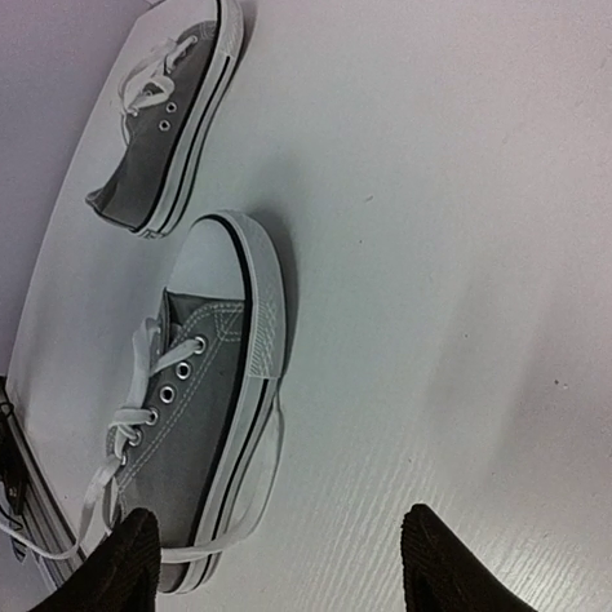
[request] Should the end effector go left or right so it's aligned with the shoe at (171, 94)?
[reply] Left.
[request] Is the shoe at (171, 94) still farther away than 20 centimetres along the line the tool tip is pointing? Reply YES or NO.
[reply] YES.
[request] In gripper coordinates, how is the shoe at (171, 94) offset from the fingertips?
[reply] Left by 9.2 centimetres, then up by 9.3 centimetres, then forward by 31.0 centimetres.
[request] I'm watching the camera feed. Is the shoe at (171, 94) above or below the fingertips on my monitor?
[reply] Above.
